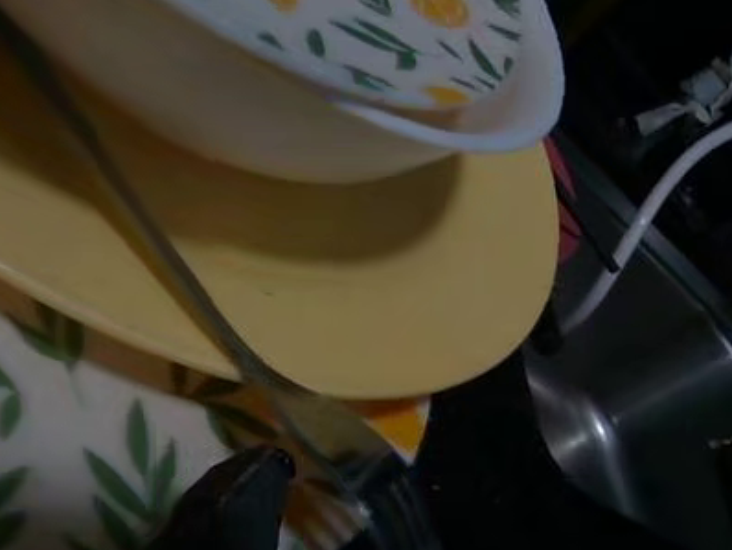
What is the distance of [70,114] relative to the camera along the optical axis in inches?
5.68

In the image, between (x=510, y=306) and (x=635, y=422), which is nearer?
(x=510, y=306)

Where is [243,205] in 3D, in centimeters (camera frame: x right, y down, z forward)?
(-2.6, -1.4, 16.4)

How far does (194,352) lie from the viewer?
13.1 centimetres

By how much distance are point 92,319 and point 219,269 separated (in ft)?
0.10

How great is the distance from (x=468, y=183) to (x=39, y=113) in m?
0.12

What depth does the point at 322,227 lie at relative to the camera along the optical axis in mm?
178

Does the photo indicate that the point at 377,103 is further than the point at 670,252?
No

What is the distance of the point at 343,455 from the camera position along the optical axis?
0.13 meters

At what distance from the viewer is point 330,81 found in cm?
12.1

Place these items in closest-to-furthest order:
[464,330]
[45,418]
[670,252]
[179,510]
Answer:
1. [179,510]
2. [45,418]
3. [464,330]
4. [670,252]

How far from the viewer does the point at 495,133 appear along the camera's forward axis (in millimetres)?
159

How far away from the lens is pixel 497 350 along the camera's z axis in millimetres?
177

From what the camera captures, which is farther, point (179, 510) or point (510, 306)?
point (510, 306)

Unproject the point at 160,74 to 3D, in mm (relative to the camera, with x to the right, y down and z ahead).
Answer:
(-32, -32, 126)

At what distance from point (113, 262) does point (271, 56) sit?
1.78 inches

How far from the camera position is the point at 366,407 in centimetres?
15.2

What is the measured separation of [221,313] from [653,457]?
0.66m

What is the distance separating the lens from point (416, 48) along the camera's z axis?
0.505 ft

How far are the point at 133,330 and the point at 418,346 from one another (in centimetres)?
6.4

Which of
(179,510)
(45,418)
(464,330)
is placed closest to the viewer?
(179,510)

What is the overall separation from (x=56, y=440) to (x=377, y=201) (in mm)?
102

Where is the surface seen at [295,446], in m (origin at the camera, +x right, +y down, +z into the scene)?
(-0.014, 0.033, 0.145)
